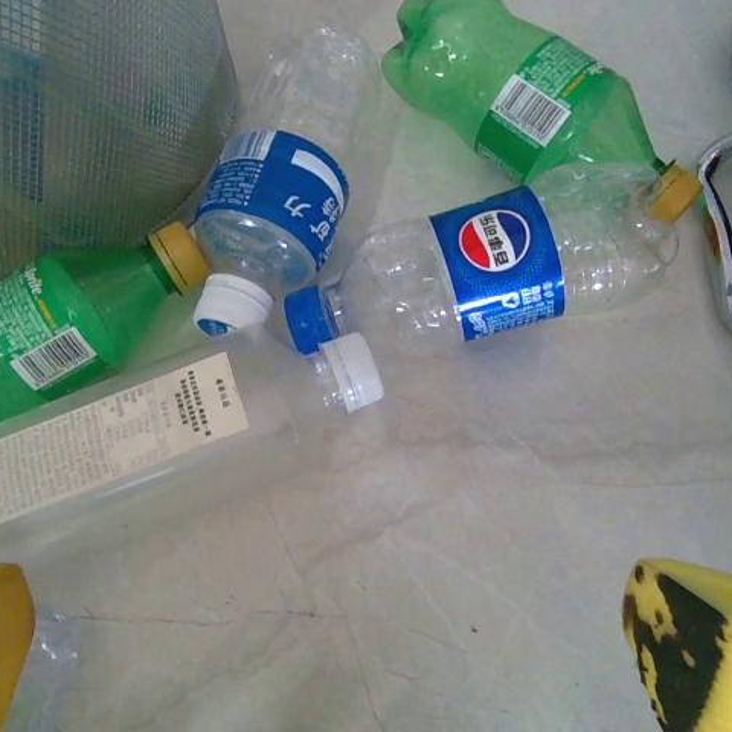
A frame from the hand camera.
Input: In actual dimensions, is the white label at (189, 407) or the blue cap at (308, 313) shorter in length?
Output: the blue cap
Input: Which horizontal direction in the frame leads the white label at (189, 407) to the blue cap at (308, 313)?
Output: right
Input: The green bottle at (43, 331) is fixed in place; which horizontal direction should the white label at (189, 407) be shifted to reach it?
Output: left
